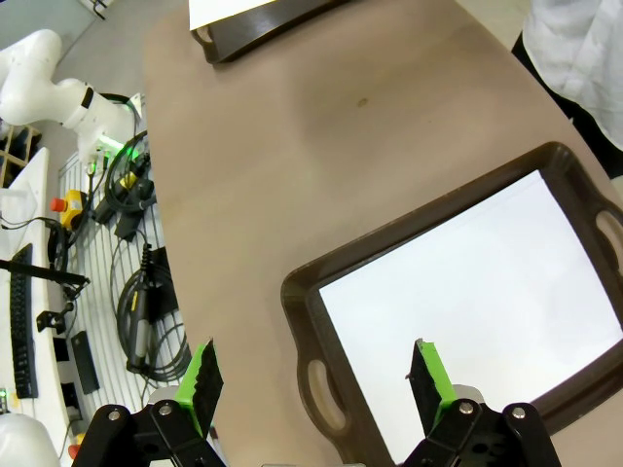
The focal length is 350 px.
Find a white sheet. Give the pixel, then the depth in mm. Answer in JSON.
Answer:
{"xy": [476, 291], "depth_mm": 355}

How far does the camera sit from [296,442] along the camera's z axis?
1.241 feet

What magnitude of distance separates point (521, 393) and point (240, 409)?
0.337m

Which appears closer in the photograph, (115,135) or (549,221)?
(549,221)

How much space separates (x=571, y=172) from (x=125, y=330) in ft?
2.750

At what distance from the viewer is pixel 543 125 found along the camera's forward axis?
36.9cm

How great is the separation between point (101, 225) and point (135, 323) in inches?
13.10

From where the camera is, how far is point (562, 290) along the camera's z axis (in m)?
0.320

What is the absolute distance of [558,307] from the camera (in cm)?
31.8

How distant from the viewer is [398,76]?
17.84 inches

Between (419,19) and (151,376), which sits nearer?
(419,19)

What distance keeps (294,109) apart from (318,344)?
0.333 metres

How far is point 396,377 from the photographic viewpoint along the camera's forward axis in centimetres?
36.1

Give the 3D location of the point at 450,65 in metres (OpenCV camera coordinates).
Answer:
(0.194, -0.253, 0.431)

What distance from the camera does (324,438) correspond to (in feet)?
1.211

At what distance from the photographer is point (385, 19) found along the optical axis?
48.6 centimetres

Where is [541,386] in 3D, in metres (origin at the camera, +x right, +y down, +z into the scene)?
(0.248, 0.157, 0.303)

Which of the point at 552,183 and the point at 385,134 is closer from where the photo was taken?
the point at 552,183
